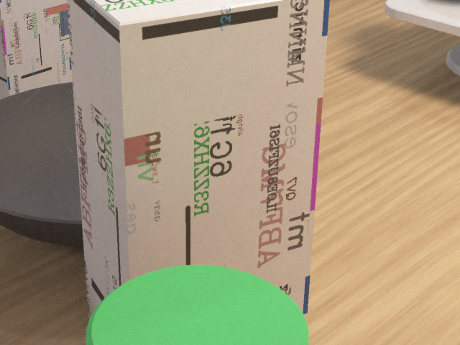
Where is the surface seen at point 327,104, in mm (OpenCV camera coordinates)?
(72, -50, 708)

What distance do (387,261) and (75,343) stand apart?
0.586 ft

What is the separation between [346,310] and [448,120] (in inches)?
9.67

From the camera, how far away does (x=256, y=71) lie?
0.39 metres

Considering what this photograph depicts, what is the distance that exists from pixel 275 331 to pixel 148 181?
9.7 cm

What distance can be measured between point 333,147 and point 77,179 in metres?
0.17

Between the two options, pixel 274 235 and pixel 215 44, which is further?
pixel 274 235

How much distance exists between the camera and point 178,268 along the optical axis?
0.35 m

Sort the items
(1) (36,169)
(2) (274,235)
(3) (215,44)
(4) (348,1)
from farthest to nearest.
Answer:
(4) (348,1)
(1) (36,169)
(2) (274,235)
(3) (215,44)

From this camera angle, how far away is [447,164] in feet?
2.07

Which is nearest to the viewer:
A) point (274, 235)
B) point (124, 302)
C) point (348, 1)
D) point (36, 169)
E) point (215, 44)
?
point (124, 302)

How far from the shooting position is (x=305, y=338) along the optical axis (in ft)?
1.04

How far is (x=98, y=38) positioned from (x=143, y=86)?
2.8cm

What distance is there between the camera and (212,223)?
412 mm

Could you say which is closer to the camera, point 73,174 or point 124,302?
point 124,302

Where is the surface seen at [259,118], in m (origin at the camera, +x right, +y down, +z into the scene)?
(0.012, -0.023, 0.399)

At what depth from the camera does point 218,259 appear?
42.3 cm

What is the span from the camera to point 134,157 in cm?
37.8

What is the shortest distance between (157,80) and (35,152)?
0.26 meters

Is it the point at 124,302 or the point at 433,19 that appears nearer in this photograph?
the point at 124,302

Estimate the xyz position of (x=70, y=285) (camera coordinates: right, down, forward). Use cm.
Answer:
(-8.4, 6.0, 50.5)

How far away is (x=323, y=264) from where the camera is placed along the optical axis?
0.53 meters

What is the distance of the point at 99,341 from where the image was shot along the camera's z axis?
31.2 centimetres
